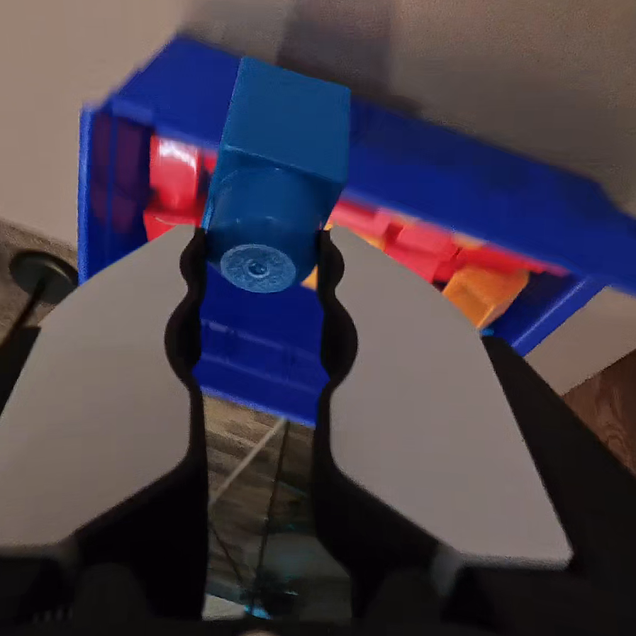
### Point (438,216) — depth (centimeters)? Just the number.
26.0

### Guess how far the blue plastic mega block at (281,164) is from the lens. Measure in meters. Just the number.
0.130

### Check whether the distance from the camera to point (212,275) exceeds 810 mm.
No

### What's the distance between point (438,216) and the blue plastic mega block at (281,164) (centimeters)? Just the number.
14.4

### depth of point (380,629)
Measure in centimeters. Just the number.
5.5

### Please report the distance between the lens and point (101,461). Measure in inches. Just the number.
2.8

